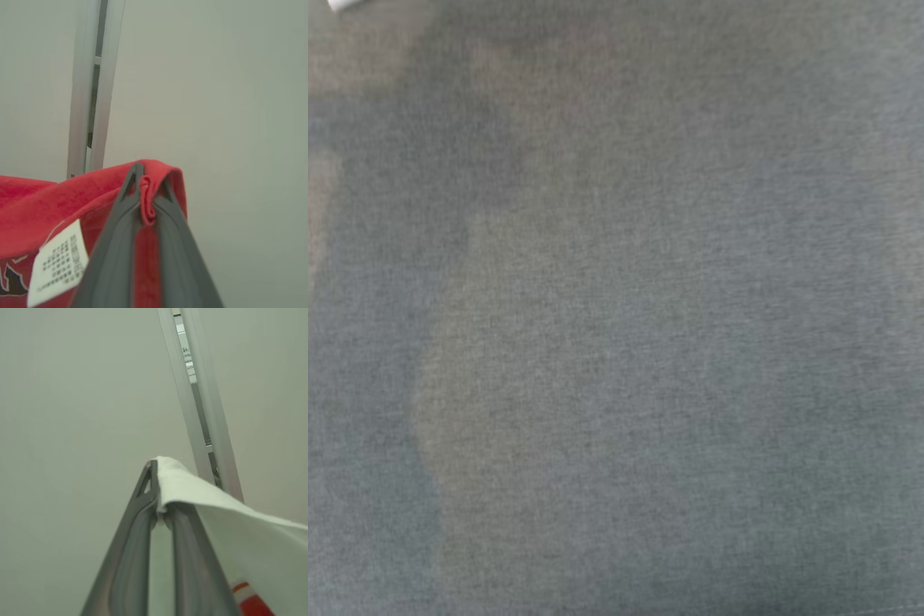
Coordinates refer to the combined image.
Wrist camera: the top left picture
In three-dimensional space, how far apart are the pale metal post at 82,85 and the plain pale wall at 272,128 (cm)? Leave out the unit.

39.7

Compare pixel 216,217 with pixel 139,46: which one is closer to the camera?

pixel 139,46

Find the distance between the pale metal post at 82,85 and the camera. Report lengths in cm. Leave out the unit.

43.9

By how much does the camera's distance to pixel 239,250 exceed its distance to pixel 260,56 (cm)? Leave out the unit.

9.3

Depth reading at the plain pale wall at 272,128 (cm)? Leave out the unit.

42.8

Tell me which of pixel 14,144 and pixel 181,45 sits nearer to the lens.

pixel 181,45

